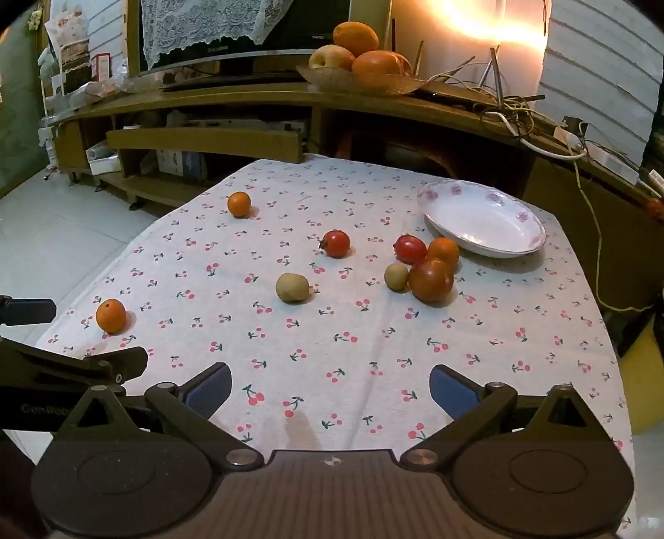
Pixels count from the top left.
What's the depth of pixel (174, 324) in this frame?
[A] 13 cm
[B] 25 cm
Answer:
[B]
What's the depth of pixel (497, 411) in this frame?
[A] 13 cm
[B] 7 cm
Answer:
[B]
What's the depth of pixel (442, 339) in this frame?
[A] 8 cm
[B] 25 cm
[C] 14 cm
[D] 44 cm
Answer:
[B]
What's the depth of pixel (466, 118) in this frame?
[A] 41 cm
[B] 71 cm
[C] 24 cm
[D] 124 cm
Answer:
[A]
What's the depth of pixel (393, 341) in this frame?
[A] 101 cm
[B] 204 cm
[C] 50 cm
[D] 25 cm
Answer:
[D]
